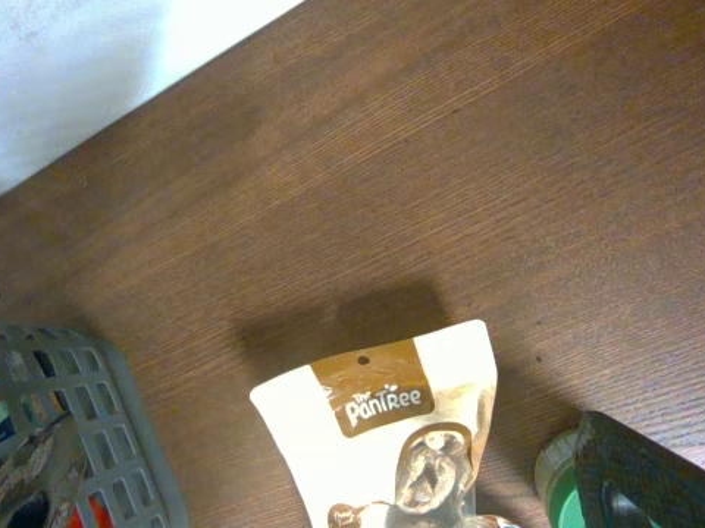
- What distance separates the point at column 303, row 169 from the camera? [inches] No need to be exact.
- 15 in
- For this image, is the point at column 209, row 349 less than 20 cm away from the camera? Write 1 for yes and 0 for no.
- 0
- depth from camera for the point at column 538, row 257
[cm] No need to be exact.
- 34 cm
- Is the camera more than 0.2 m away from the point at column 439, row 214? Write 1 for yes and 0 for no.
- 1
